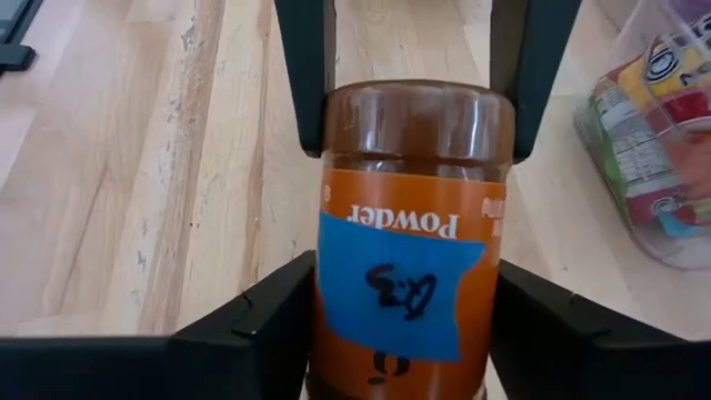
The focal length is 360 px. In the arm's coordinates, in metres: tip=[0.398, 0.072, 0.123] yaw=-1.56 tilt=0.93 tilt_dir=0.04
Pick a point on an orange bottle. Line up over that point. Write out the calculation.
Orange bottle: pixel (418, 148)
Where the gripper would land: (392, 262)
Gap right in the picture ≈ 0.003 m
Gap up in the picture ≈ 0.001 m
Picture right, in the arm's axes = (cos(yaw), sin(yaw)) = (cos(-1.56), sin(-1.56)) = (0.011, -1.000)
Picture up, in the arm's axes = (-sin(yaw), cos(yaw)) = (1.000, 0.011)
Move = gap right × picture right + gap up × picture up = 0.003 × (0.011, -1.000) + 0.001 × (1.000, 0.011) = (0.001, -0.003) m
New position = tip + move = (0.398, 0.072) + (0.001, -0.003) = (0.399, 0.069) m
Length of the move = √(0.001² + (-0.003)²) = 0.003 m
Lined up to begin with (within 0.02 m)? 0.003 < 0.02, so yes
